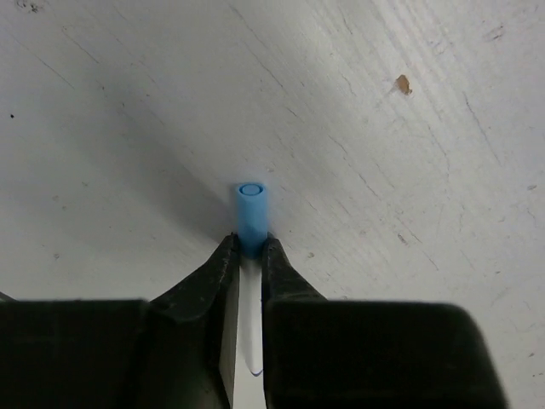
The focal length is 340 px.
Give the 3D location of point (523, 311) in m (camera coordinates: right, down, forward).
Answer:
(0.134, 0.054, 0.173)

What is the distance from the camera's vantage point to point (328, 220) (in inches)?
5.60

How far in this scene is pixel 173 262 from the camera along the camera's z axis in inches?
6.18

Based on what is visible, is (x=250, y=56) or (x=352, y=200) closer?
(x=250, y=56)

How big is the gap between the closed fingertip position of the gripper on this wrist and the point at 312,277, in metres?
0.035

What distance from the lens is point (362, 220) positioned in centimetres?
14.2

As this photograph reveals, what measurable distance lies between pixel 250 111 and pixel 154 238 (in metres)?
0.073

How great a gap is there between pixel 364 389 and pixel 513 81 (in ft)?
0.404

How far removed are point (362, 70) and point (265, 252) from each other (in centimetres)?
7.1

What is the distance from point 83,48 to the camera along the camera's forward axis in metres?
0.106

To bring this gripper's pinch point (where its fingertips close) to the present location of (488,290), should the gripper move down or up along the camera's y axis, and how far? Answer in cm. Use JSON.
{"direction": "down", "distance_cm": 2.5}

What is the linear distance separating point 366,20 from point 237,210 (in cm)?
8.2

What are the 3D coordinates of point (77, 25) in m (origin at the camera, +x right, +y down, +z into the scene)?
(-0.059, -0.056, 0.103)

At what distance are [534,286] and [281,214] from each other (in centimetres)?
13.2

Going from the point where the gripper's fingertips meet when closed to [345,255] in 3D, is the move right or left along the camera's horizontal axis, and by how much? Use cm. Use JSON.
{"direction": "right", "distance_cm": 4.2}

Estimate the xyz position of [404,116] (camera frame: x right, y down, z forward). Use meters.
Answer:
(0.049, -0.032, 0.117)

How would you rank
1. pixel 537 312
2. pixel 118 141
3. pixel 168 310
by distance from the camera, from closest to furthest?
pixel 168 310, pixel 118 141, pixel 537 312

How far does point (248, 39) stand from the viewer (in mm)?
104

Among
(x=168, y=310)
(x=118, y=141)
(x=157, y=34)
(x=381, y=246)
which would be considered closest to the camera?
(x=168, y=310)

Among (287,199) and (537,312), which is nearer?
(287,199)

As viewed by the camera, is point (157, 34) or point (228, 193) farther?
point (228, 193)

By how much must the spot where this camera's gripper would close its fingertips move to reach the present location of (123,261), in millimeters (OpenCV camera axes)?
(-62, 9, 8)

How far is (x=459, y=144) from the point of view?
0.400 feet

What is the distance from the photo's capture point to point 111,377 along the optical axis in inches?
1.35

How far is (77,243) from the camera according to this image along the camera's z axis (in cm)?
15.2

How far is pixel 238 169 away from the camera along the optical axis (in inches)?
5.09

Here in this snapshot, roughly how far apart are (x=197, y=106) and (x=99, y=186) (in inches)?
2.15
